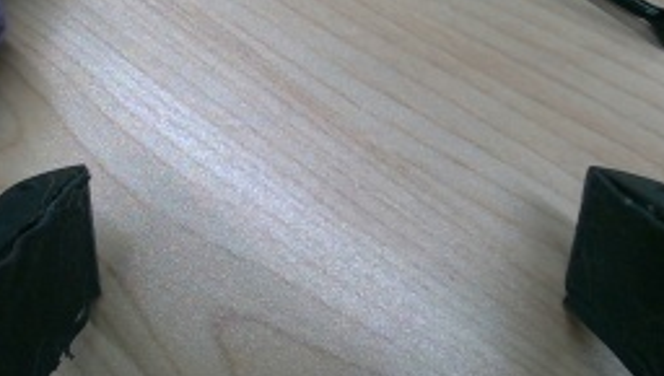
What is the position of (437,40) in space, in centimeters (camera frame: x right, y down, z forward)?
(2.2, -3.1, 11.8)

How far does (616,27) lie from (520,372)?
0.074 m

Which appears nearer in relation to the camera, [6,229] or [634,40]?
[6,229]

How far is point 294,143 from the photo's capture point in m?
0.108

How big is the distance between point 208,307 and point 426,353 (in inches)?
1.49

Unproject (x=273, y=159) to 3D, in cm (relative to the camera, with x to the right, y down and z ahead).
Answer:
(-1.1, -0.6, 10.7)

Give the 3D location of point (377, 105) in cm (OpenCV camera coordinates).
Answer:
(0.9, -1.7, 11.2)

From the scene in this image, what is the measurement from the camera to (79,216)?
0.263 feet

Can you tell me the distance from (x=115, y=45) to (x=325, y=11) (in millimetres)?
45

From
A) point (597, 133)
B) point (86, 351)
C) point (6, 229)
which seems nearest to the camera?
point (6, 229)

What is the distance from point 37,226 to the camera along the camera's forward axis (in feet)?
0.224

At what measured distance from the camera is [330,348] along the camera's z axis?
0.097 meters

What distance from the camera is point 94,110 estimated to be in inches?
4.24

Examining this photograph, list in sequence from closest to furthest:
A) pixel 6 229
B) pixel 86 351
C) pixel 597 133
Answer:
pixel 6 229 → pixel 86 351 → pixel 597 133

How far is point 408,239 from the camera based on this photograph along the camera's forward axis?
0.341 feet

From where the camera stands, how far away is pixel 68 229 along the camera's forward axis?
0.076 m

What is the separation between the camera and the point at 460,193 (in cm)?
10.8

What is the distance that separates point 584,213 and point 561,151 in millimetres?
27

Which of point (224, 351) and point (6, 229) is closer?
point (6, 229)

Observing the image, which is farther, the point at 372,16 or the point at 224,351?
the point at 372,16

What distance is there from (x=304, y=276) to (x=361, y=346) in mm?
15

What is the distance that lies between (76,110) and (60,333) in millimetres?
50

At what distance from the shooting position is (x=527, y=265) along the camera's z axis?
0.104 metres
